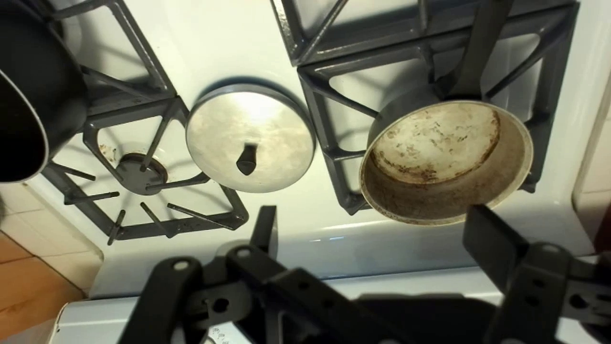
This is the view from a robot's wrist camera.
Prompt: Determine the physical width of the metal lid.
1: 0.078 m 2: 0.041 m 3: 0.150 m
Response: 3

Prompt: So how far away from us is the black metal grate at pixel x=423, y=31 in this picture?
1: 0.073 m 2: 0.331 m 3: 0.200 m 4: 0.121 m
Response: 2

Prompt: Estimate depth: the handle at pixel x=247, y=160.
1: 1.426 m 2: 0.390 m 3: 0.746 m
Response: 2

